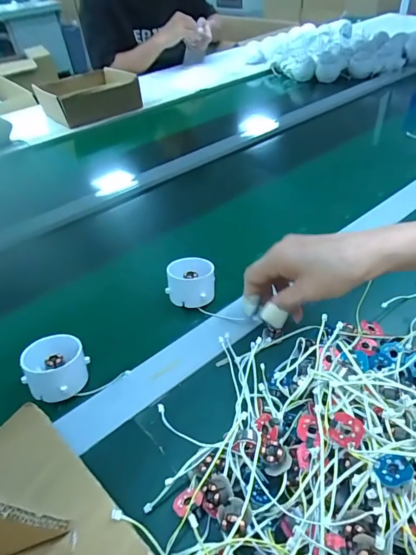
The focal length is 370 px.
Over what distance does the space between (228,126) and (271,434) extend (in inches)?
42.83

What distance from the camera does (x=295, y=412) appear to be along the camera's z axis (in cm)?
28.6

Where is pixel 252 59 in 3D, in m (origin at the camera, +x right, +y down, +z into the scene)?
(0.146, -0.710, 1.209)

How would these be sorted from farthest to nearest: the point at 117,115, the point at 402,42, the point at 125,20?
1. the point at 125,20
2. the point at 402,42
3. the point at 117,115

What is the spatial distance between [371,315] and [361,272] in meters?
0.112

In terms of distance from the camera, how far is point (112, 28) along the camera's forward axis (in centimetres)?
124.9

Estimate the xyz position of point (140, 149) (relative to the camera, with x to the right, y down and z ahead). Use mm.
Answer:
(-215, -406, 1180)

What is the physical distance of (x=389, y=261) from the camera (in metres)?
0.276

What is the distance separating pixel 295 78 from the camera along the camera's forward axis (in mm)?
1049

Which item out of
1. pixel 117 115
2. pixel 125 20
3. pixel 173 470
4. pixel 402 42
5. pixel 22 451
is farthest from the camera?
pixel 125 20

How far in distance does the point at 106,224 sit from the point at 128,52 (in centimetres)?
95.0

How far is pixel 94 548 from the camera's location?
0.195 meters

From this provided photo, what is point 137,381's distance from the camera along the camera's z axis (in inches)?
12.82

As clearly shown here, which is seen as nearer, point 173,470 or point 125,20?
point 173,470

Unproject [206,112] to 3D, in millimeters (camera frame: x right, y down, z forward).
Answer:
(-5, -500, 1125)

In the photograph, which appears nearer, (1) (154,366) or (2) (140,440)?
(2) (140,440)

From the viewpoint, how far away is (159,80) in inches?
47.76

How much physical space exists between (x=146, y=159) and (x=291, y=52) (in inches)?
21.31

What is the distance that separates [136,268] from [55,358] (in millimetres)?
411

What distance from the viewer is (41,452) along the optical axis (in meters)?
0.235

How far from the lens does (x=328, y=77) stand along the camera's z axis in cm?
102.0

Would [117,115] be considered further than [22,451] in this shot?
Yes

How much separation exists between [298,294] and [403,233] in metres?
0.091
